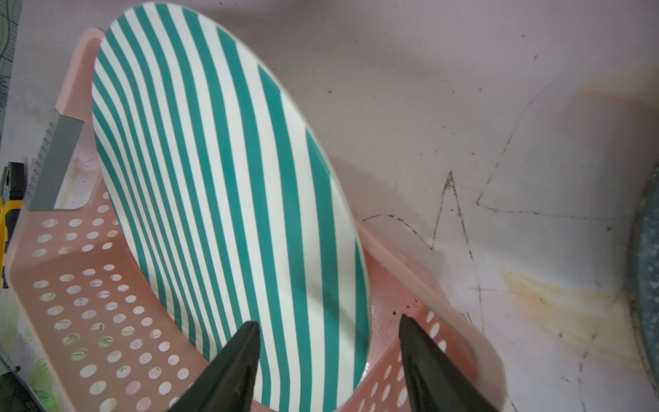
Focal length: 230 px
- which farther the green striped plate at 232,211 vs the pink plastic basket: The pink plastic basket.
